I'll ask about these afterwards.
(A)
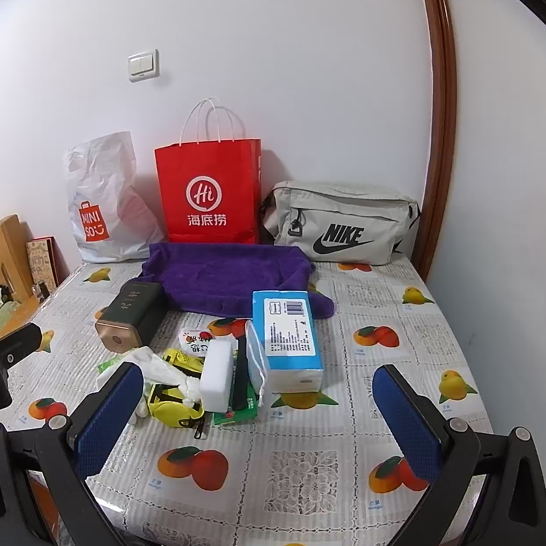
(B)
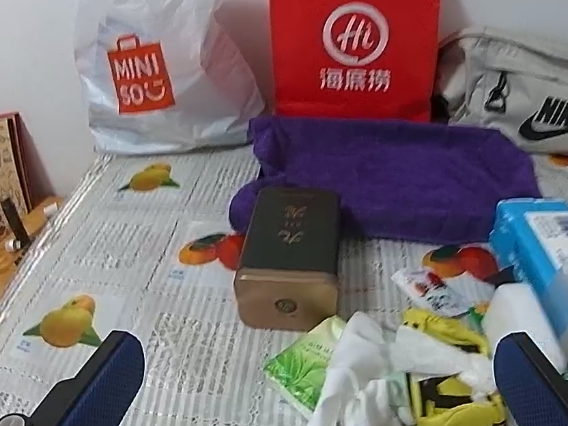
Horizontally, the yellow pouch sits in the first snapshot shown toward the left.
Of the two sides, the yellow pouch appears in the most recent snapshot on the right.
